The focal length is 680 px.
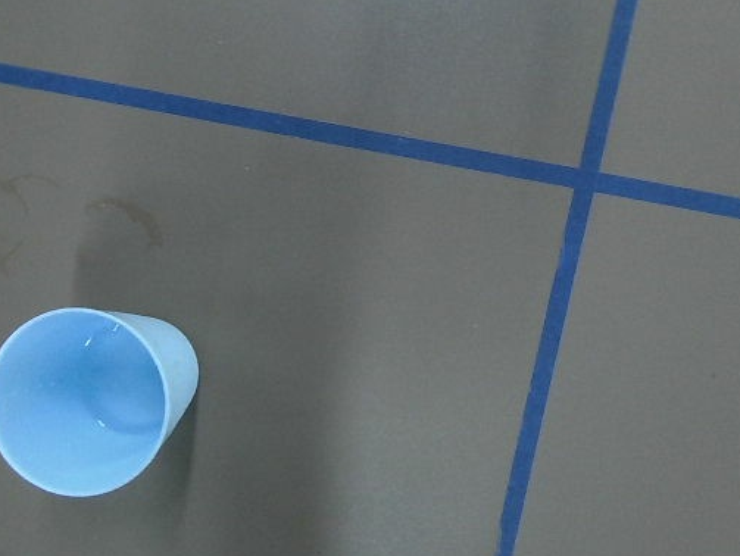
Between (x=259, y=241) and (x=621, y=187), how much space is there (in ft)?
0.609

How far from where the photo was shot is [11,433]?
0.283 metres

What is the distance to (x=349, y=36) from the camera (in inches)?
13.58

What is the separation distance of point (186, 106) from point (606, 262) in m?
0.228

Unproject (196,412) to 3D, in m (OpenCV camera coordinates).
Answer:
(-0.090, 0.070, 0.349)

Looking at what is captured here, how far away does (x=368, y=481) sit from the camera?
0.352 meters

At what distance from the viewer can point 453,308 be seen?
1.148 feet

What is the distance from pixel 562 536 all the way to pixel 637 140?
0.206m

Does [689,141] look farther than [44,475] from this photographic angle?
Yes

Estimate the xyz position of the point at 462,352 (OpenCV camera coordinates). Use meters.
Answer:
(0.047, 0.038, 0.351)

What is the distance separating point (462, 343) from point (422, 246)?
0.054 m

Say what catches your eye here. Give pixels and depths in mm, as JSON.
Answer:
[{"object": "cup", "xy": [89, 399], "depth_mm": 339}]

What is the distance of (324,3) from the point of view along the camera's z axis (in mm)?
344

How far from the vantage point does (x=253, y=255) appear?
0.347 metres

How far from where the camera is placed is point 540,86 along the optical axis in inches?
13.69

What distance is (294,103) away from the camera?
34.5cm

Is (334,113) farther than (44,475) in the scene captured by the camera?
Yes
